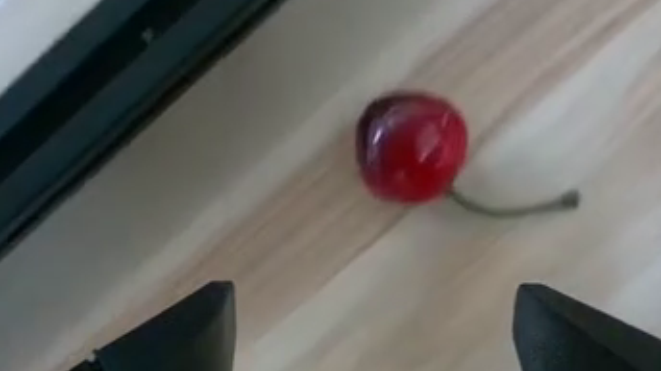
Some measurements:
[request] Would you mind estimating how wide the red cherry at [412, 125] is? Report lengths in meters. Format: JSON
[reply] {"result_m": 0.02}
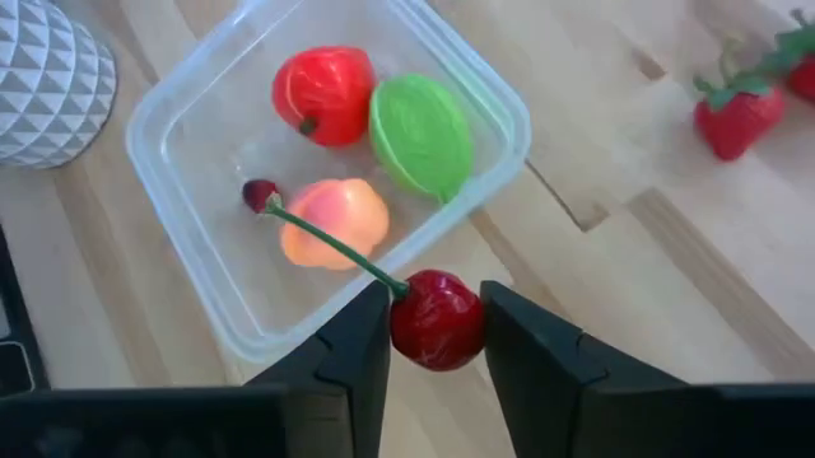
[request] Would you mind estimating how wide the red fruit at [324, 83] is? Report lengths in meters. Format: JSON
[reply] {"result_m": 0.05}
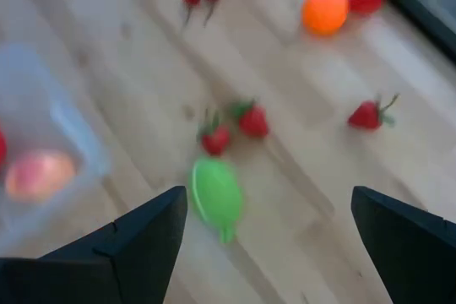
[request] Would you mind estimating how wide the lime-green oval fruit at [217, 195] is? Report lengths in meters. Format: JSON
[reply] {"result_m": 0.05}
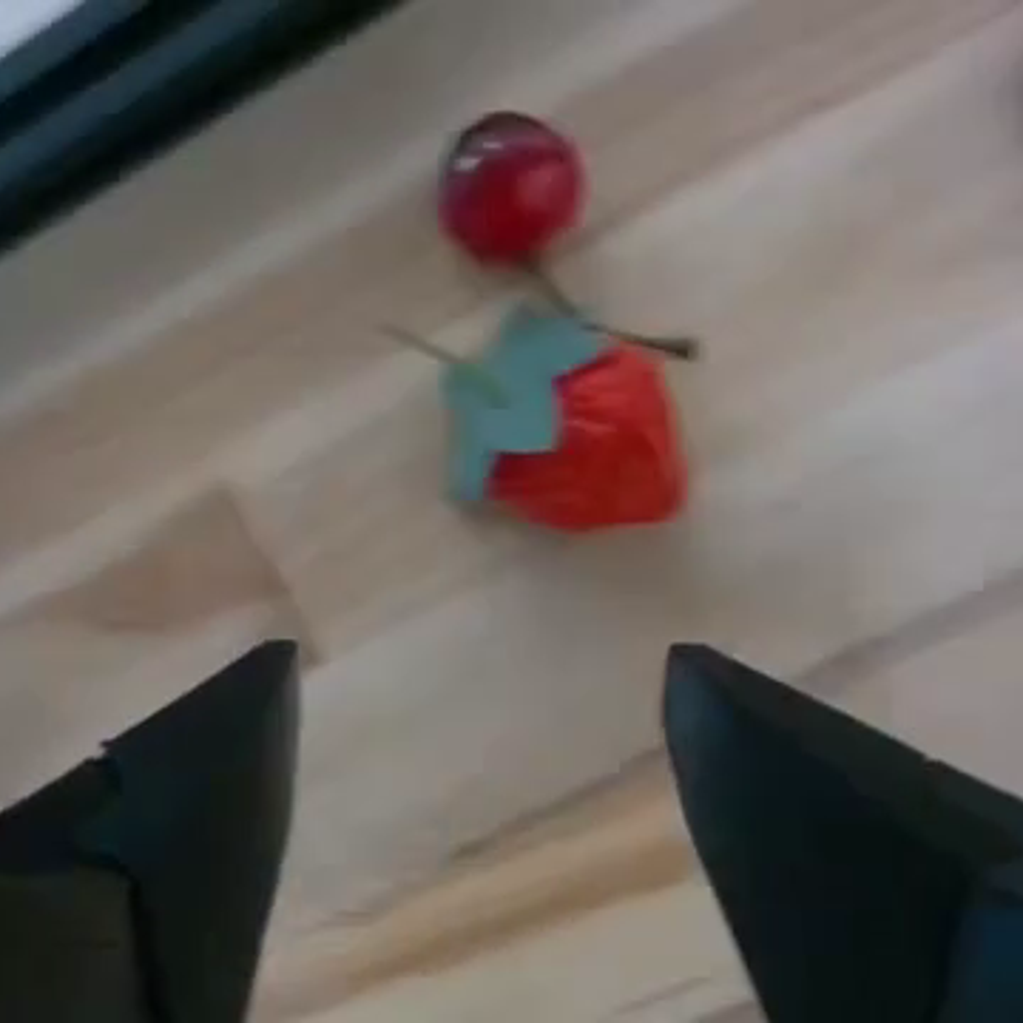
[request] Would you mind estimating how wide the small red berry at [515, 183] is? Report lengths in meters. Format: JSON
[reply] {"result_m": 0.02}
